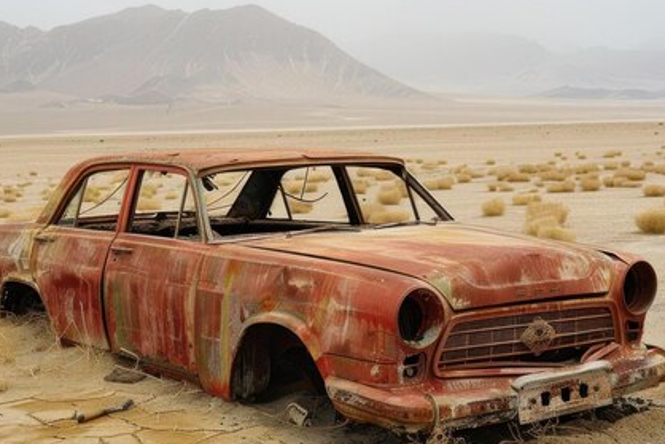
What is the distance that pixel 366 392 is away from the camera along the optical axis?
5.00 m

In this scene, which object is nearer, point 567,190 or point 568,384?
point 568,384

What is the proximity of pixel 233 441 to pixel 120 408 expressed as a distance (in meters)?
0.90

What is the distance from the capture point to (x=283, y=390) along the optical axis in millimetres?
6336

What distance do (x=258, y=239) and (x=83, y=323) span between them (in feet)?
5.04

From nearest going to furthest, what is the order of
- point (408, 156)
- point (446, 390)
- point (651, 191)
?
point (446, 390)
point (651, 191)
point (408, 156)

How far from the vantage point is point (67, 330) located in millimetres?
7171

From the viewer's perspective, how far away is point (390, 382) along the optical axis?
5.00 metres

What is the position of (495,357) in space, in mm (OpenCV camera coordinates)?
(752, 623, 5288)

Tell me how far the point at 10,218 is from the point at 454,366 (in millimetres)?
18273

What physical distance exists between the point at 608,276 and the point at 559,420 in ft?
2.57

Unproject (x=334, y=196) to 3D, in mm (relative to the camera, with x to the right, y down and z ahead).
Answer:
(53, -564, 25338)

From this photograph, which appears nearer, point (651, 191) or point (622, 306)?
point (622, 306)

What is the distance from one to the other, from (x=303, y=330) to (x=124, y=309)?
165cm

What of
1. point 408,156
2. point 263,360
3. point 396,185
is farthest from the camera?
point 408,156

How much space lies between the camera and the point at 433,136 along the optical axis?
76.4 meters

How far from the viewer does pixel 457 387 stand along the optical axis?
508 cm

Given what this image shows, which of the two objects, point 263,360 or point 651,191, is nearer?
point 263,360

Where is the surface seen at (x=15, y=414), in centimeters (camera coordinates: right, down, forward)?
(-179, 108, 648)

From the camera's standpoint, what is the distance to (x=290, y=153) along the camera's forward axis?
22.0ft

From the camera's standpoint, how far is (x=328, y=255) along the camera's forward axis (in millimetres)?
5547

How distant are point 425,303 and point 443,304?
0.09 m

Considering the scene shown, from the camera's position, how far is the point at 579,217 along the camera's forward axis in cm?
1930
